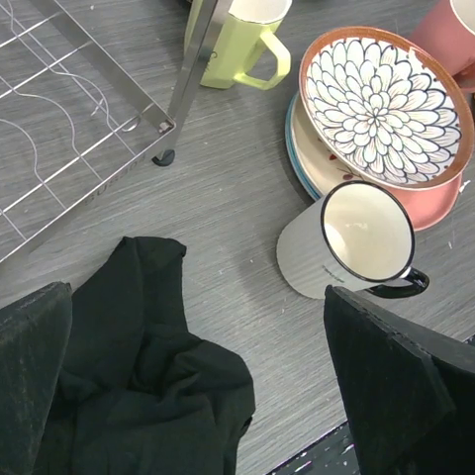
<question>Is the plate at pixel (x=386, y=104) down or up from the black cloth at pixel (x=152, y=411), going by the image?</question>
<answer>up</answer>
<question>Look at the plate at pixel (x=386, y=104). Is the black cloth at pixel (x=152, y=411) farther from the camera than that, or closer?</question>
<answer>closer</answer>
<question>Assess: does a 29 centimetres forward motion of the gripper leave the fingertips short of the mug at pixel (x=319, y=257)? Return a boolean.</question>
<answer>false</answer>
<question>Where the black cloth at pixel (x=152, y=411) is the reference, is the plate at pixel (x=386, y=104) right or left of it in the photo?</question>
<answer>right</answer>
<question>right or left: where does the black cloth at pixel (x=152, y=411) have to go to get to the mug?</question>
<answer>right</answer>
